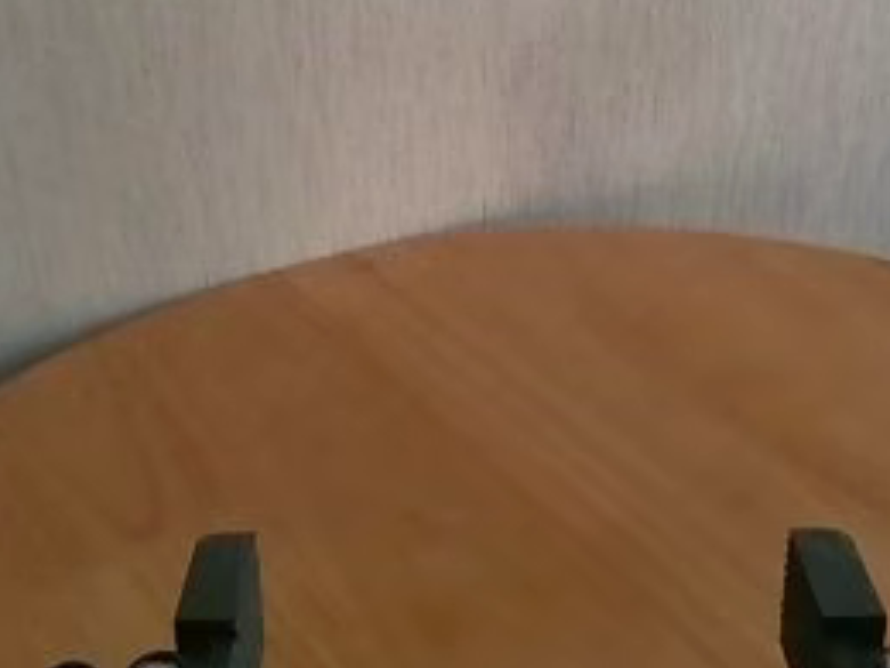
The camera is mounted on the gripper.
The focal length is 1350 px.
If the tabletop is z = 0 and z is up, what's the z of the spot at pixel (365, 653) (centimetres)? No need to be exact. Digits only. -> 0
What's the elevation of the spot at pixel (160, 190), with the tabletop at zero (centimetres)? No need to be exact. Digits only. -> 5
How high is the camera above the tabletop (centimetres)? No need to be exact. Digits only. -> 33
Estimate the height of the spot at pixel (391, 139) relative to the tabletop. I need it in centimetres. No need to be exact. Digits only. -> 5
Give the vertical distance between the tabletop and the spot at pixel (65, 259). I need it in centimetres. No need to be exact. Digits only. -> 3
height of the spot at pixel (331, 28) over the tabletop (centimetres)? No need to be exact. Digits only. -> 10
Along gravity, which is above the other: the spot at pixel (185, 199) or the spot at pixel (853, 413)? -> spot at pixel (185, 199)
